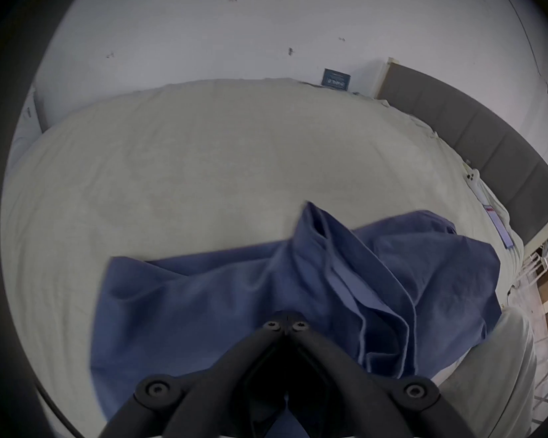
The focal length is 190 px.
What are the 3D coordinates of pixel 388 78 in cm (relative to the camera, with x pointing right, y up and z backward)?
(64.9, 85.0, -76.5)

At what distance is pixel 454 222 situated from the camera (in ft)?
0.826

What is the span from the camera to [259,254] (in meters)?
0.161

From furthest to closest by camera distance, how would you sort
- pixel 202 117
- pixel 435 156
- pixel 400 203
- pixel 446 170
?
pixel 435 156, pixel 446 170, pixel 202 117, pixel 400 203

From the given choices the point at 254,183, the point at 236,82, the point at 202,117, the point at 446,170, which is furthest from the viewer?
the point at 236,82

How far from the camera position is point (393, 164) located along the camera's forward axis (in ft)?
1.081

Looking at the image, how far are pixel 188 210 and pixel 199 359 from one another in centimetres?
14.2

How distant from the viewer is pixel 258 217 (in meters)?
0.195

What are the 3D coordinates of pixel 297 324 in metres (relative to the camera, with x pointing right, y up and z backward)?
(0.011, -0.053, -0.084)

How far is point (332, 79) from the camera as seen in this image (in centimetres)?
88.8

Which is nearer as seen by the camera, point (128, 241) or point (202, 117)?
point (128, 241)

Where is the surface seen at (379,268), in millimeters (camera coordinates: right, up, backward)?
(83, -39, -129)

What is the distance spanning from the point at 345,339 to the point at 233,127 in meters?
0.350

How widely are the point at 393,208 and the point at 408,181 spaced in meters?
0.123

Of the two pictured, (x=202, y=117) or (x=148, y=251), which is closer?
(x=148, y=251)

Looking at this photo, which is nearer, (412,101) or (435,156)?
(435,156)

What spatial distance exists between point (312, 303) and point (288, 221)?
9.3 cm

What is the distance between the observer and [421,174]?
0.335 m

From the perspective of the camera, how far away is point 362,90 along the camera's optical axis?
95.1cm

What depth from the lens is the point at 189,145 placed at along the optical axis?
0.265 meters

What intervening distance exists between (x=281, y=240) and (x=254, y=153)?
0.152m

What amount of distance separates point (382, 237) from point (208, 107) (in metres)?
0.448

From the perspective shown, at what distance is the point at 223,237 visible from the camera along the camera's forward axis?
173 millimetres
